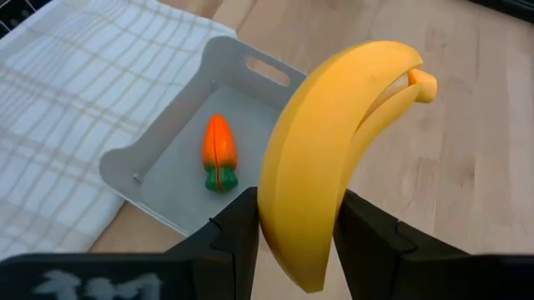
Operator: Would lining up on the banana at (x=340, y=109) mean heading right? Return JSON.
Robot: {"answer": true}
